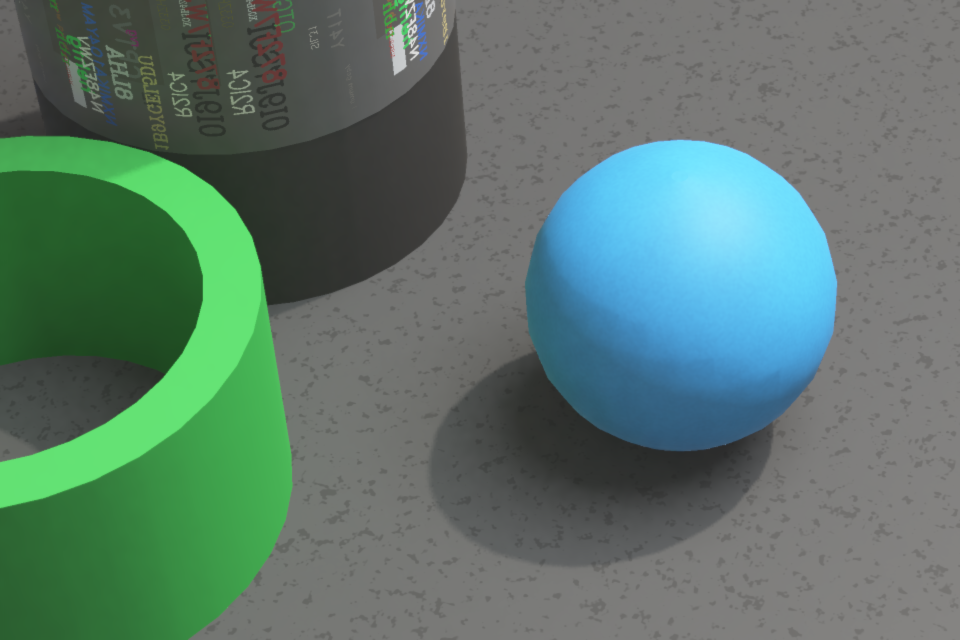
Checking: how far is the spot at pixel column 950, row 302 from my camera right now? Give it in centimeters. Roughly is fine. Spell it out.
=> Forty-seven centimetres
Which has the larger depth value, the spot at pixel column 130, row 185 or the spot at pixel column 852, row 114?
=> The spot at pixel column 852, row 114
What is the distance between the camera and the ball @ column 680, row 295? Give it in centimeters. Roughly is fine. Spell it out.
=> Forty-one centimetres
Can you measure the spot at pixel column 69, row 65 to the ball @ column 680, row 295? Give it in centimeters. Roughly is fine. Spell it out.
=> Thirteen centimetres
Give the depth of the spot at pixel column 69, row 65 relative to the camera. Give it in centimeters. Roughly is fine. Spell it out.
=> Forty-five centimetres
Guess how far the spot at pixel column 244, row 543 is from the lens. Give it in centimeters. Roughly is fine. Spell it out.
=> Forty-two centimetres
